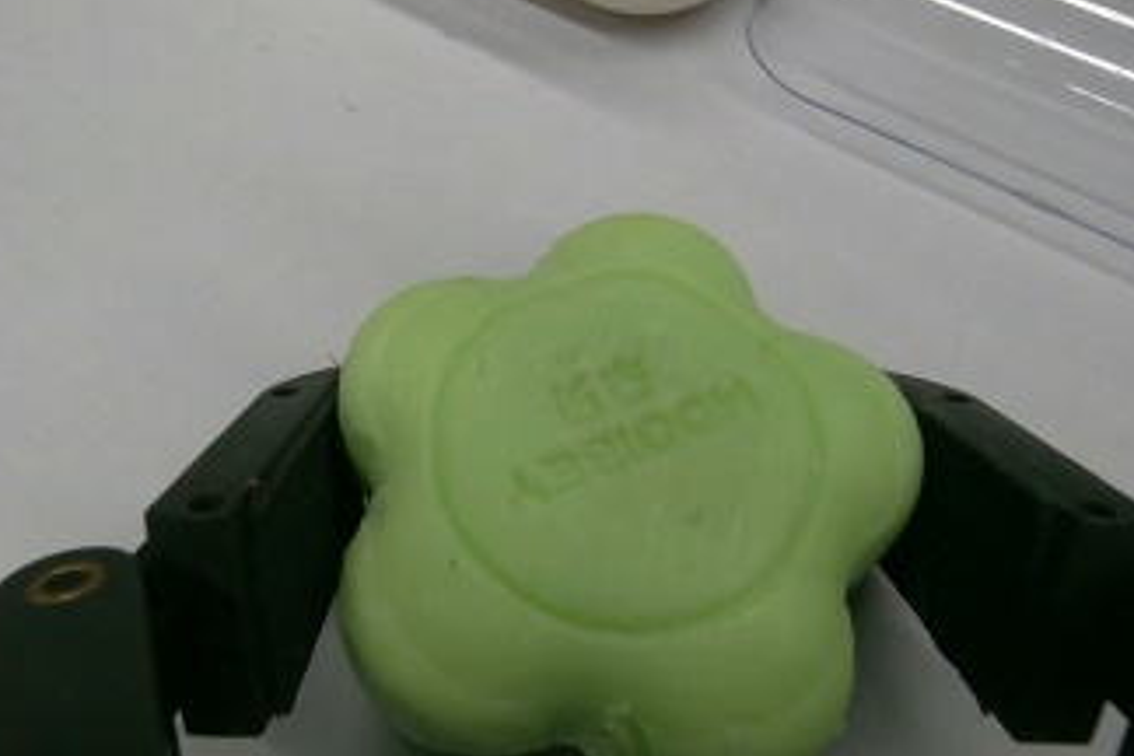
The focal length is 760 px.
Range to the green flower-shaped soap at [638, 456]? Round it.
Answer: Close to 7 centimetres.
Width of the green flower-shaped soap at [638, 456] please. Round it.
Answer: 5 centimetres wide.
